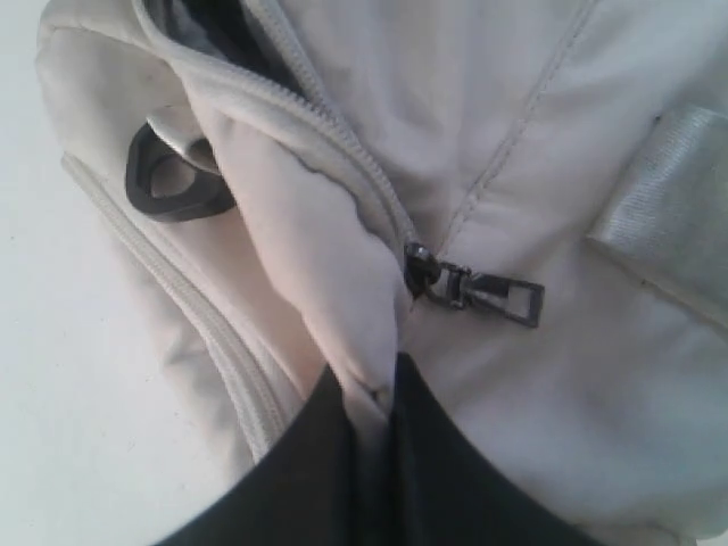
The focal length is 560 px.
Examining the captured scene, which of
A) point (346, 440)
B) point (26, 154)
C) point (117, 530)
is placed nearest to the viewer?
point (346, 440)

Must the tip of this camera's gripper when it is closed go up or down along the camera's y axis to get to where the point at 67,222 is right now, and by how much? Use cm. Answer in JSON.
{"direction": "up", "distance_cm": 5.0}

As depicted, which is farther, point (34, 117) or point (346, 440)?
point (34, 117)

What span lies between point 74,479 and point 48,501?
0.02 metres

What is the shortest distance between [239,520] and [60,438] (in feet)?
1.21

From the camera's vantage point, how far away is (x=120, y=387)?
363 mm

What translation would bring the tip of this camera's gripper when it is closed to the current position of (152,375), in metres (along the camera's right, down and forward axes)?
(-0.134, 0.049, 0.238)

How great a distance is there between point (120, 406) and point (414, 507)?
34.1 cm

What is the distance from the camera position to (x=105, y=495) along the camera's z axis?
0.35 meters

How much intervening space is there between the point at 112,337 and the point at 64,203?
0.12 meters

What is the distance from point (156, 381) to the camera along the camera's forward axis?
0.36 m

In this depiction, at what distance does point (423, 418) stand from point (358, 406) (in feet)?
0.04

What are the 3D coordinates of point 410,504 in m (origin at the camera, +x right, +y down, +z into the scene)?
(0.006, 0.031, 0.069)

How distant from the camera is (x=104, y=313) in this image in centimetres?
38.3

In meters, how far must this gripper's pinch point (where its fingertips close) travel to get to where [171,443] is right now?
0.26

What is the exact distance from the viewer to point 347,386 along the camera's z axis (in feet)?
0.33

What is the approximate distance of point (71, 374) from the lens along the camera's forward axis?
0.38 metres

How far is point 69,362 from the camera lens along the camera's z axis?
383 mm

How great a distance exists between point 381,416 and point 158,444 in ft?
0.97

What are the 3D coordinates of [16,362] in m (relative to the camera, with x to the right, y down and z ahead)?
(-0.244, 0.081, 0.400)

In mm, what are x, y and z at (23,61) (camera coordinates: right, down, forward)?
(-280, -154, 468)

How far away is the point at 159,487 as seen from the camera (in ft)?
1.10

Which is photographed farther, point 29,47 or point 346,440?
point 29,47

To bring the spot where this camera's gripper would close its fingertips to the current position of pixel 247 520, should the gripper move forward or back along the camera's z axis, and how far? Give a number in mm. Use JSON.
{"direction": "back", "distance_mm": 56}

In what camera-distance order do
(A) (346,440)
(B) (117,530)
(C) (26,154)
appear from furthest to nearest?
1. (C) (26,154)
2. (B) (117,530)
3. (A) (346,440)

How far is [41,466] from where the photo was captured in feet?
1.22
